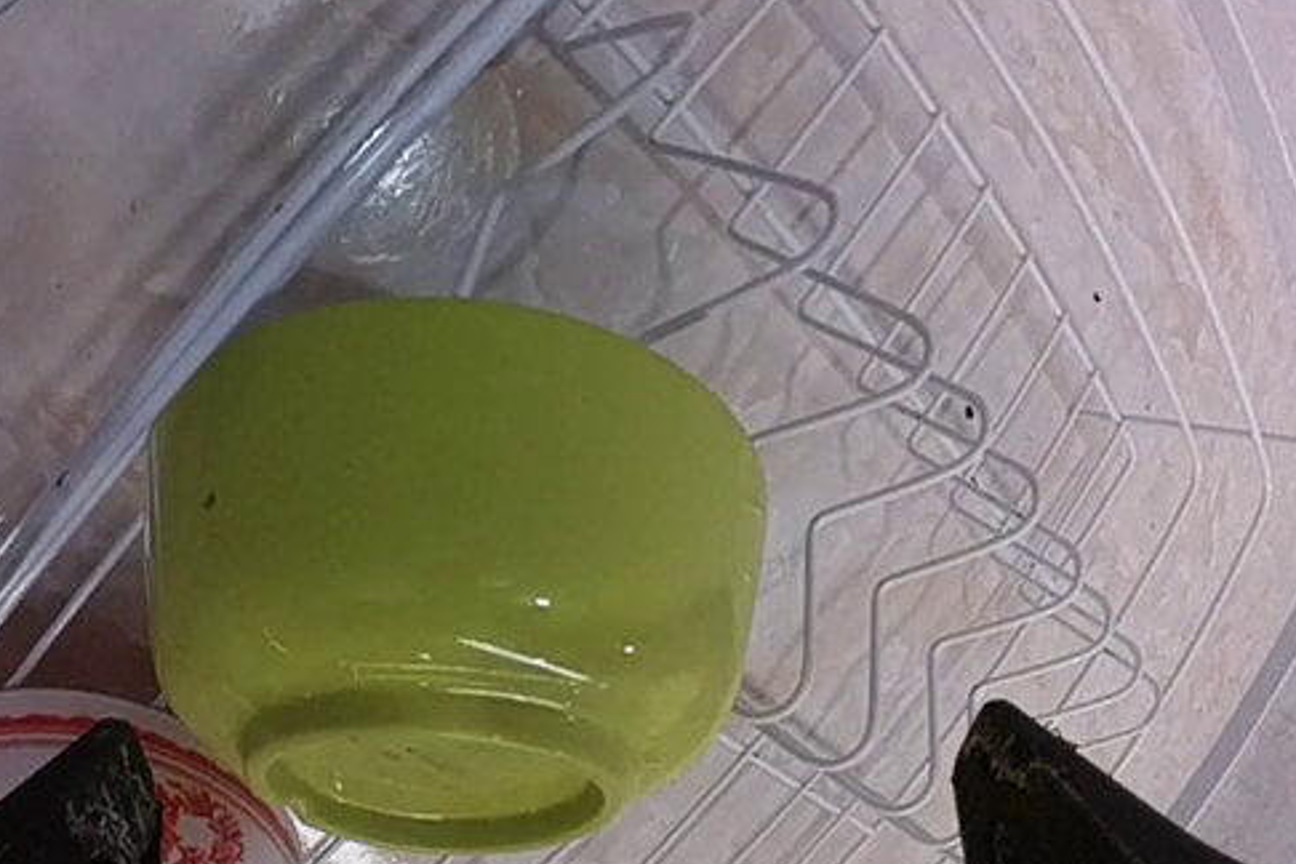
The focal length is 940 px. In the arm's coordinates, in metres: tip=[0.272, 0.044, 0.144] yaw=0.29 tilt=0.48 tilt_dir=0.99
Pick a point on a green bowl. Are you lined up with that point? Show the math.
Green bowl: at (460, 532)
Spot straight below the gripper: (489, 684)
Gap right in the picture ≈ -0.001 m
Gap up in the picture ≈ 0.020 m
Picture right, in the arm's axes = (cos(yaw), sin(yaw)) = (cos(0.29), sin(0.29)) = (0.958, 0.286)
Picture up, in the arm's axes = (-sin(yaw), cos(yaw)) = (-0.286, 0.958)
Move = gap right * picture right + gap up * picture up = -0.001 * (0.958, 0.286) + 0.020 * (-0.286, 0.958) = (-0.007, 0.019) m
Goal = tip + move = (0.272, 0.044) + (-0.007, 0.019) = (0.265, 0.063) m
Length of the move = sqrt((-0.007)^2 + 0.019^2) = 0.02025 m
Lined up (within 0.02 m)? 0.02025 >= 0.02, so no
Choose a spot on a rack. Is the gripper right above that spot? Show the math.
Rack: at (708, 38)
Spot straight below the gripper: (489, 684)
Gap right in the picture ≈ 0.103 m
Gap up in the picture ≈ 0.099 m
Picture right, in the arm's axes = (cos(yaw), sin(yaw)) = (cos(0.29), sin(0.29)) = (0.958, 0.286)
Picture up, in the arm's axes = (-sin(yaw), cos(yaw)) = (-0.286, 0.958)
Move = gap right * picture right + gap up * picture up = 0.103 * (0.958, 0.286) + 0.099 * (-0.286, 0.958) = (0.070, 0.124) m
Goal = tip + move = (0.272, 0.044) + (0.070, 0.124) = (0.342, 0.168) m
Length of the move = sqrt(0.070^2 + 0.124^2) = 0.142 m
Lined up (within 0.02 m)? 0.142 >= 0.02, so no
